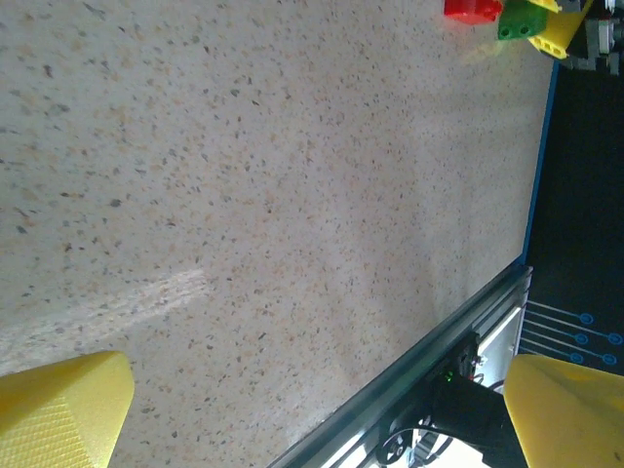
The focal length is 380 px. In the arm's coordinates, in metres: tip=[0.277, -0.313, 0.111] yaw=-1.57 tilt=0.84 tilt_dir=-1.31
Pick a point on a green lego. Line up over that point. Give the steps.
Green lego: pixel (523, 19)
Spot straight below the gripper: (144, 270)
Gap right in the image ≈ 0.322 m
Gap up in the image ≈ 0.143 m
Image right, in the arm's axes = (cos(yaw), sin(yaw)) = (cos(-1.57), sin(-1.57)) = (0.001, -1.000)
Image up, in the arm's axes = (-sin(yaw), cos(yaw)) = (1.000, 0.001)
Move = gap right * image right + gap up * image up = 0.322 * (0.001, -1.000) + 0.143 * (1.000, 0.001) = (0.143, -0.322) m
New position = tip + move = (0.277, -0.313) + (0.143, -0.322) = (0.420, -0.635) m
Length of the move = sqrt(0.143^2 + (-0.322)^2) = 0.352 m
Already lined up (within 0.02 m)? 0.352 >= 0.02, so no
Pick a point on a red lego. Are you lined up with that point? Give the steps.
Red lego: pixel (471, 14)
Spot straight below the gripper: (144, 270)
Gap right in the image ≈ 0.247 m
Gap up in the image ≈ 0.137 m
Image right, in the arm's axes = (cos(yaw), sin(yaw)) = (cos(-1.57), sin(-1.57)) = (0.001, -1.000)
Image up, in the arm's axes = (-sin(yaw), cos(yaw)) = (1.000, 0.001)
Move = gap right * image right + gap up * image up = 0.247 * (0.001, -1.000) + 0.137 * (1.000, 0.001) = (0.137, -0.247) m
New position = tip + move = (0.277, -0.313) + (0.137, -0.247) = (0.414, -0.560) m
Length of the move = sqrt(0.137^2 + (-0.247)^2) = 0.282 m
Lined up (within 0.02 m)? 0.282 >= 0.02, so no
